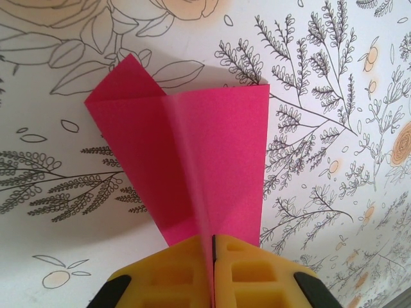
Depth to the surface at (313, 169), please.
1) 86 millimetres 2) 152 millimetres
2
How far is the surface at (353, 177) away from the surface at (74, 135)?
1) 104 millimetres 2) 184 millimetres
2
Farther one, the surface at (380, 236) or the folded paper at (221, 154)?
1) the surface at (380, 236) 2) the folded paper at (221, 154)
1
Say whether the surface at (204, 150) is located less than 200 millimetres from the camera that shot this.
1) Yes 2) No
1
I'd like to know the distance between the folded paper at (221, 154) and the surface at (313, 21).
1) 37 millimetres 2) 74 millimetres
2
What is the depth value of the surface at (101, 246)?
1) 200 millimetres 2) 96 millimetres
2
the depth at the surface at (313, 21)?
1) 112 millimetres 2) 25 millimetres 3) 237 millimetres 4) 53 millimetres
1
